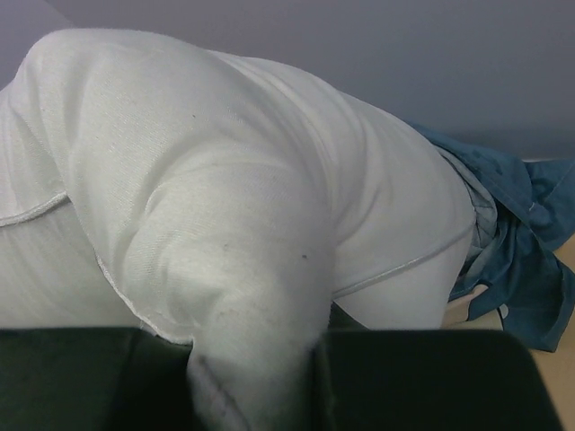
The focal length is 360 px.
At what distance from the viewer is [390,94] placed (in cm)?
49.5

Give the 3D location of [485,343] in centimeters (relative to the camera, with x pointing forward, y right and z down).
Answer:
(3.4, 1.9, 1.2)

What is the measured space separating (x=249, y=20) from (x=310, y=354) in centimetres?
50.8

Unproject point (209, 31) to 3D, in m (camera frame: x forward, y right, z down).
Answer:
(0.506, -0.114, -0.268)

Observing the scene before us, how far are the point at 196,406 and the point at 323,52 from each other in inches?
19.32

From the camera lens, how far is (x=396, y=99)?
0.50m

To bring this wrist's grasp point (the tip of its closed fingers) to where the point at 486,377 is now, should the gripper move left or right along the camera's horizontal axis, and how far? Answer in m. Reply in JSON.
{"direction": "right", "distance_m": 0.023}

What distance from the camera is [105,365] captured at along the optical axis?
0.03 m

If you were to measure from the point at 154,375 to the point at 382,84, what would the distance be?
510mm

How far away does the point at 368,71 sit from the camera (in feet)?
1.54

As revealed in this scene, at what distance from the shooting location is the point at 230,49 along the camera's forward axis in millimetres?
522

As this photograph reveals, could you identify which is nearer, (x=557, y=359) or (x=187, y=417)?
(x=187, y=417)

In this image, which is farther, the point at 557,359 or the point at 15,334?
the point at 557,359

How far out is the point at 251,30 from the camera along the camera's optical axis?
47.7 cm

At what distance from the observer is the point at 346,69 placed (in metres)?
0.48

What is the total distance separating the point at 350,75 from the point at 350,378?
0.51 metres

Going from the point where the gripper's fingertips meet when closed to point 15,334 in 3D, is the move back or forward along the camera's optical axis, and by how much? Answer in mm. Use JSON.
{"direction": "back", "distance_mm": 116}

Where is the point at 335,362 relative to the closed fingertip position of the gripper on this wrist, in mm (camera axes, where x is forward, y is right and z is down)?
(-117, 9, -6)

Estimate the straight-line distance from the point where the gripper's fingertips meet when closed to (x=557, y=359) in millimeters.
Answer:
433

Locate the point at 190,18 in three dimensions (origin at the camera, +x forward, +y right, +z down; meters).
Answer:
(0.495, -0.140, -0.281)

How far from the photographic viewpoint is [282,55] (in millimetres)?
497

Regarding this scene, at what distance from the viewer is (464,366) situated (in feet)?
0.10

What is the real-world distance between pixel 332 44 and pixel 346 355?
18.89 inches

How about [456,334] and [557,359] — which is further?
[557,359]
